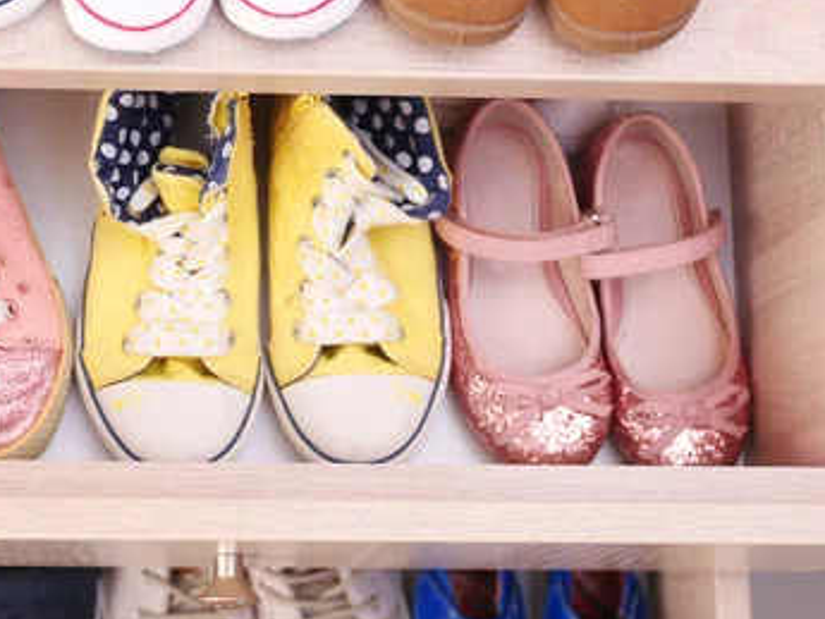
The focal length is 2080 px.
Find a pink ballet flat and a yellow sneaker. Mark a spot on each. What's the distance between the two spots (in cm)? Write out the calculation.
Pink ballet flat: pixel (527, 292), depth ≈ 103.7 cm
Yellow sneaker: pixel (170, 278), depth ≈ 98.0 cm
Gap in the image plane ≈ 17.7 cm
Depth gap = 103.7 - 98.0 = 5.7 cm
Straight-line distance = √(gap in the image plane² + depth gap²) = √(17.7² + 5.7²) = 18.6 cm
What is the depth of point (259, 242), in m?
1.02
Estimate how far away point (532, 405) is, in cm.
99.3
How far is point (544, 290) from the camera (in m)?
1.04
